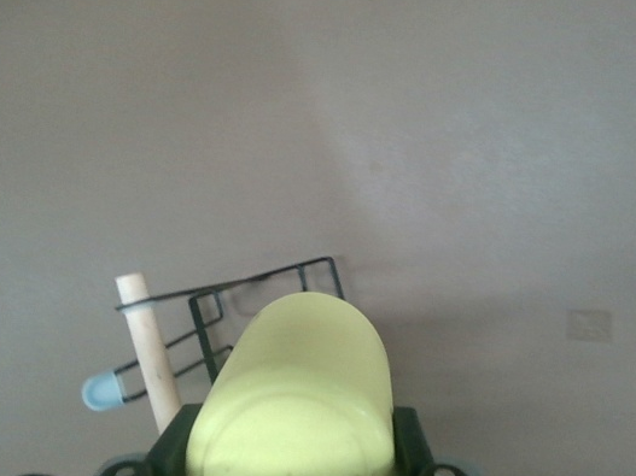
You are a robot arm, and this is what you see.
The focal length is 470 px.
<question>Does the point at x=483, y=247 sit beyond the 20 centimeters mark from the camera? True or false?</question>
<answer>True</answer>
<question>Does the point at x=569, y=74 sit beyond the 20 centimeters mark from the camera? True or false?</question>
<answer>True</answer>
<question>Does the point at x=156, y=4 sit beyond the 61 centimeters mark from the camera? True or false?</question>
<answer>False</answer>
<question>Does the point at x=50, y=404 sit beyond the 30 centimeters mark from the camera? True or false?</question>
<answer>True</answer>
<question>Does the point at x=81, y=247 sit beyond the 28 centimeters mark from the camera? True or false?</question>
<answer>True</answer>
<question>Does the point at x=250, y=299 sit beyond the 80 centimeters mark from the camera? True or false?</question>
<answer>False</answer>
